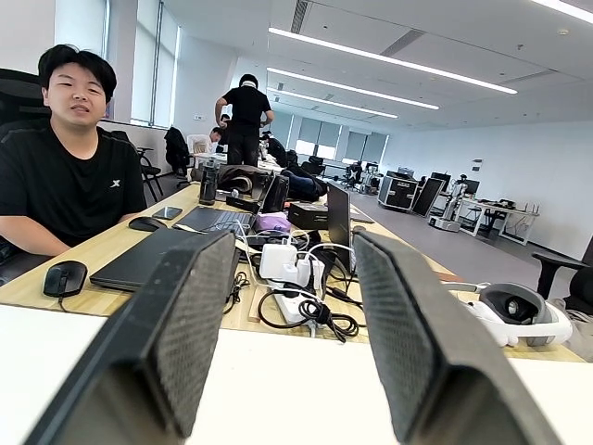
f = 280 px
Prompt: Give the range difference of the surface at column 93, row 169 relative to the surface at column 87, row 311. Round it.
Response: 43 centimeters

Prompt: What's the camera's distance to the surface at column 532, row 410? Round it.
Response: 4 centimeters

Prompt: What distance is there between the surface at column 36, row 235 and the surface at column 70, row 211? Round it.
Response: 11 centimeters

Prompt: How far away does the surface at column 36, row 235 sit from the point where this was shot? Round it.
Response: 78 centimeters

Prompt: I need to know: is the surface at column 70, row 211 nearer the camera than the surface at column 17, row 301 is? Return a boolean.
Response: false

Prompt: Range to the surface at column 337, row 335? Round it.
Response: 51 centimeters

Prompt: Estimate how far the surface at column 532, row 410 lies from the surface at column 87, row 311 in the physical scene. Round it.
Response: 57 centimeters

